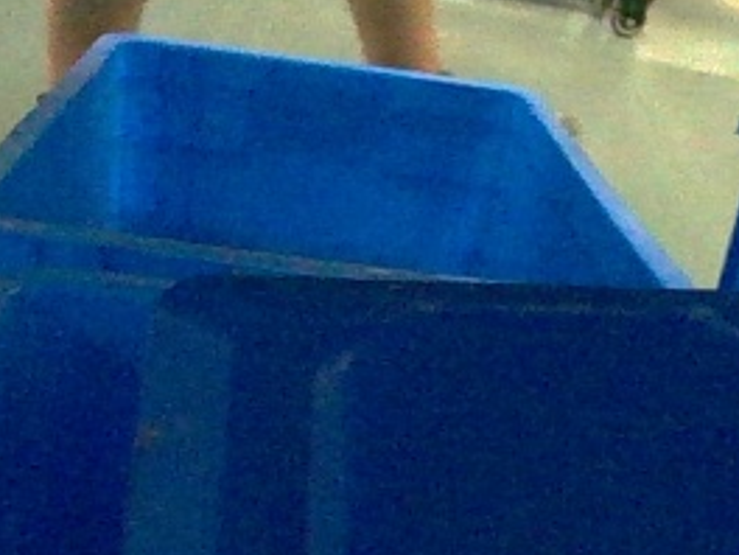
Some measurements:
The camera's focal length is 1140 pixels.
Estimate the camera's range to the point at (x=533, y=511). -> ~2.7 inches
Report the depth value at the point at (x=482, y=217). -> ~33.6 inches
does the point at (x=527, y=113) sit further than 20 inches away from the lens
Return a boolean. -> true
